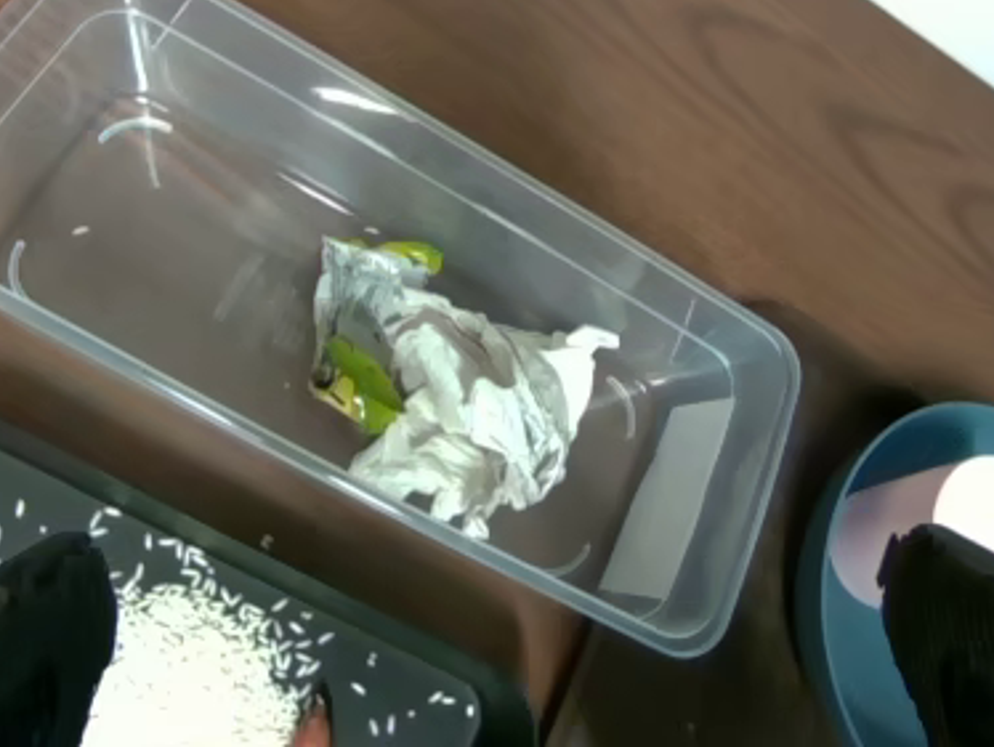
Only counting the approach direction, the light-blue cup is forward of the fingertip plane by 29.1 cm.
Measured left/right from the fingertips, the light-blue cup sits 24.1 cm right.
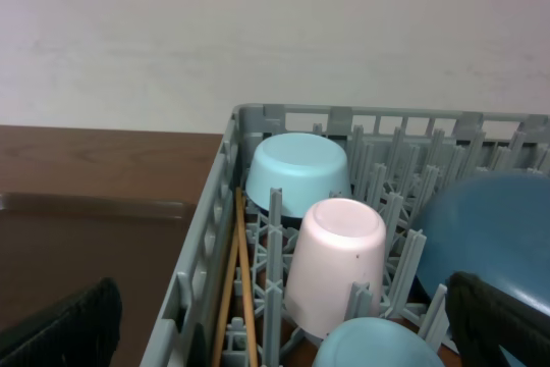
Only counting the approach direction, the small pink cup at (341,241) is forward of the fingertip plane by 10.2 cm.
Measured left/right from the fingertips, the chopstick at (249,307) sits 2.2 cm left.
